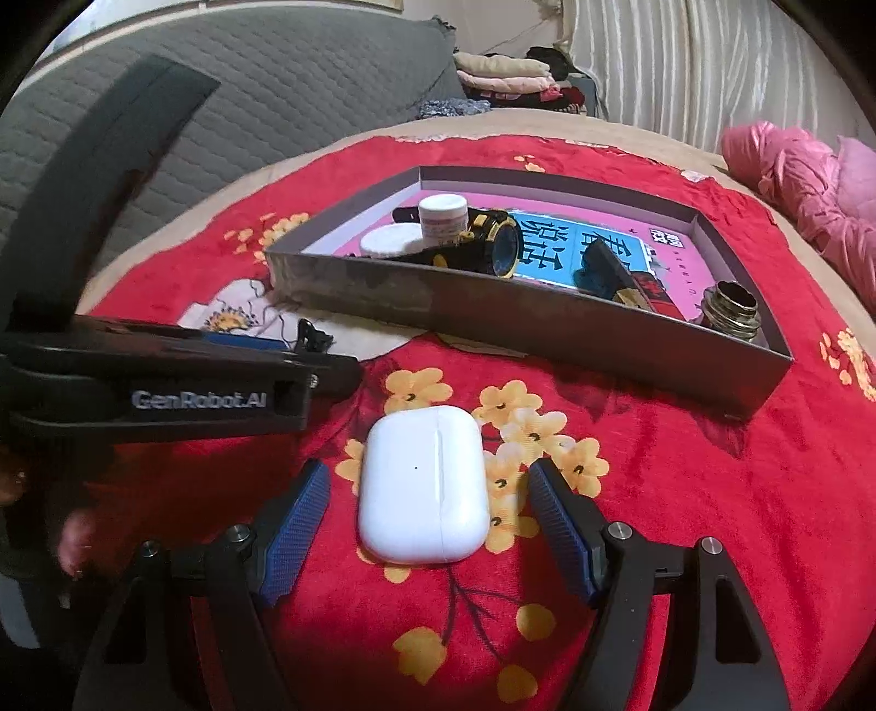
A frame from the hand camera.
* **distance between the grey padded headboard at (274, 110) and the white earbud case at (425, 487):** 96.2 cm
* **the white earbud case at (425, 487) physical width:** 4.3 cm
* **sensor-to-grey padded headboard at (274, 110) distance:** 59.8 cm
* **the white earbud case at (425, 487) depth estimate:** 10.3 cm
